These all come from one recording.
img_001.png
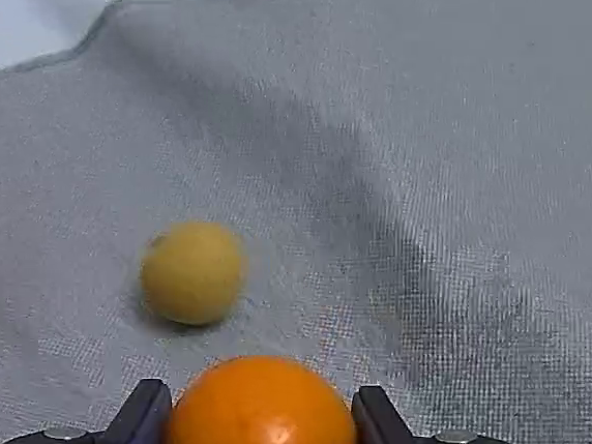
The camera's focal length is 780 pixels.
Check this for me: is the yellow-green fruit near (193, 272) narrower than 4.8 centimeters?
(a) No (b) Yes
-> b
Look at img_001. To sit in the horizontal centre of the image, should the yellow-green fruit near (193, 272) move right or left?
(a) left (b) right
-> b
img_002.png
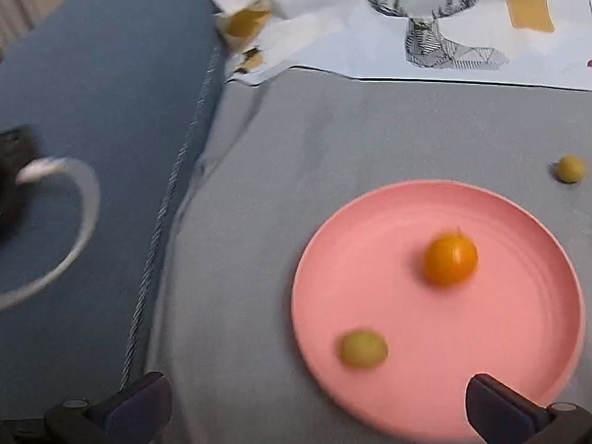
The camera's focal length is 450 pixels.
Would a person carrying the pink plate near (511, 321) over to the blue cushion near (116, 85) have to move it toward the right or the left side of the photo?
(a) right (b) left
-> b
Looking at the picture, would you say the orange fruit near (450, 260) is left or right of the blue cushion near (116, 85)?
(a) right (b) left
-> a
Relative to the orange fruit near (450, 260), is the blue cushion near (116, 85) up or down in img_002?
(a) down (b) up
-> b
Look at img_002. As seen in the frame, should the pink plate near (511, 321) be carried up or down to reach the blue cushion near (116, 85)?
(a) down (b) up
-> b
